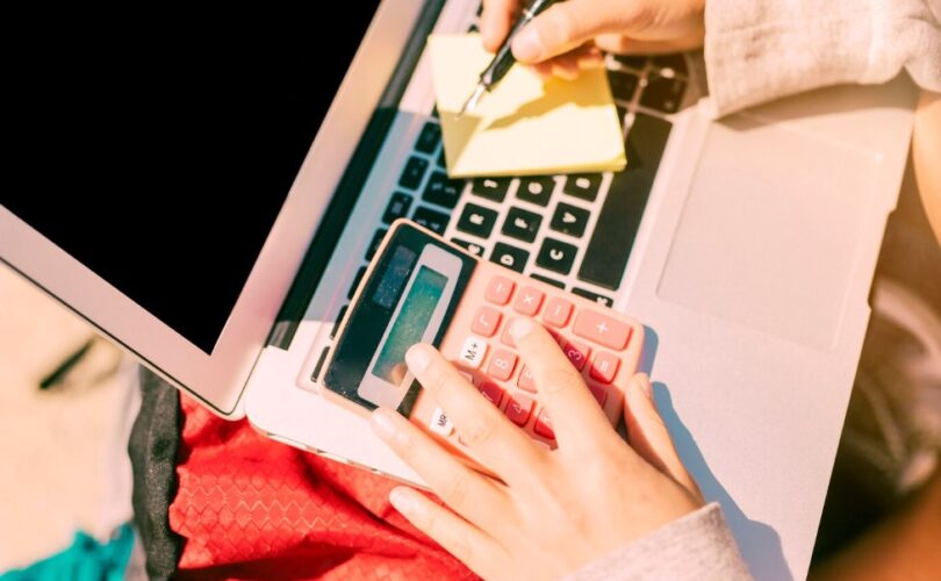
The distance from the yellow sticky note at (522, 116) to the keyboard key at (625, 203) is 0.066 metres.
As far as I can tell, the yellow sticky note at (522, 116) is 0.451 metres from the camera.
Looking through the camera, the point at (243, 202) is about 0.379 metres away.
As far as I can tell, the keyboard key at (625, 203) is 0.437 metres from the camera.
From the lens, the laptop keyboard at (551, 205) is about 0.435 metres away.
